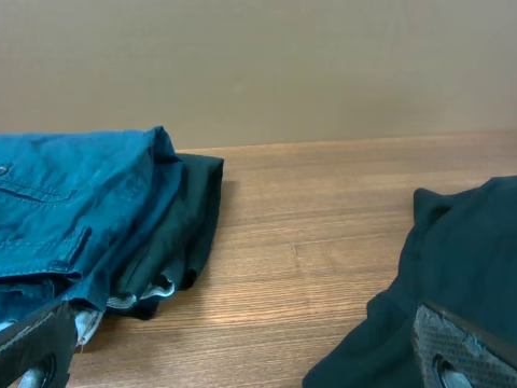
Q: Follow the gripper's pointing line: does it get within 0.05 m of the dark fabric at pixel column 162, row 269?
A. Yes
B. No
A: B
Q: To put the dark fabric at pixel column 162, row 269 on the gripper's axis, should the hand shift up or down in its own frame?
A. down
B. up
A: A
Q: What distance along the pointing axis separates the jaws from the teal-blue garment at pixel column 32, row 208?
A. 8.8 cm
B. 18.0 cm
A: B
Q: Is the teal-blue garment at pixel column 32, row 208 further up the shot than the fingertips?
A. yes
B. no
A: A
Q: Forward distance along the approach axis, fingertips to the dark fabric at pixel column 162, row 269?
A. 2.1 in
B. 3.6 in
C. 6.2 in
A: C
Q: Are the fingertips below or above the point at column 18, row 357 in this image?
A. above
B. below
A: A
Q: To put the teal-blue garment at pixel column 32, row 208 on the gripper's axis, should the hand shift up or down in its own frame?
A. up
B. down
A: B
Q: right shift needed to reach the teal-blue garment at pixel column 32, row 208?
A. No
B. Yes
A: A
